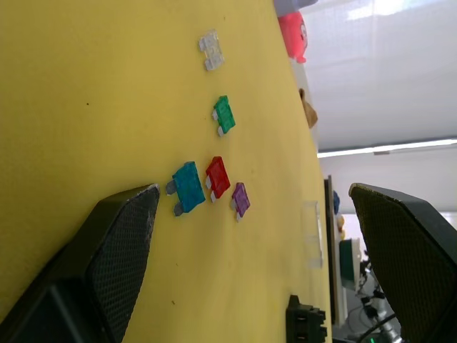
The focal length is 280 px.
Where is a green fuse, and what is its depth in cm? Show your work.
Position in the image: (223, 114)
Edge pixels: (218, 101), (227, 131)
Size in pixels = √((227 − 218)² + (131 − 101)²) = 31 px
True size ≈ 1.9 cm
Depth = focal length × true size ÷ size in pixels = 280 × 1.9 ÷ 31 = 17.2 cm
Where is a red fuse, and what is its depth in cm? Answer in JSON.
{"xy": [218, 182], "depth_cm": 14.9}
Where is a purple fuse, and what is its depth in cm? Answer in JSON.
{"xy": [240, 204], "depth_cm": 17.5}
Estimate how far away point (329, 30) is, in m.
0.907
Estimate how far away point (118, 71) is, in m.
0.092
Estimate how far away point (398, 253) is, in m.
0.072
